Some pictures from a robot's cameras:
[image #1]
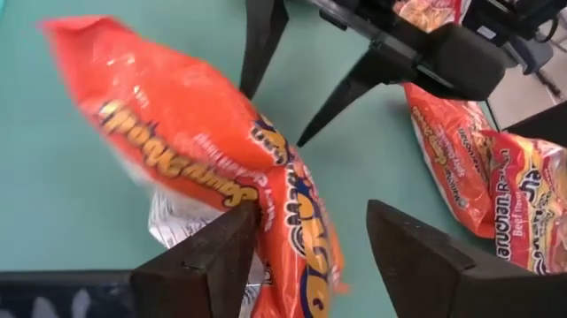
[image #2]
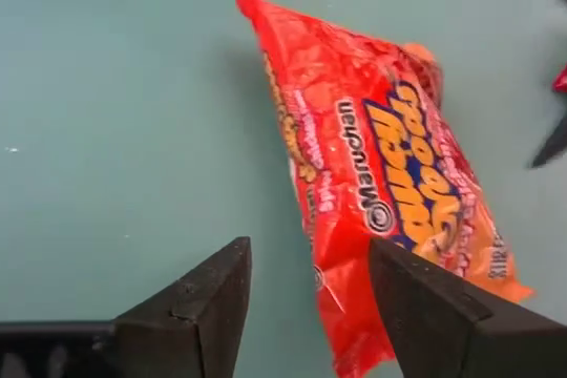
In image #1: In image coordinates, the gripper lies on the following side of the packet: right.
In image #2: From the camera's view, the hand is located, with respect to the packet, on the left.
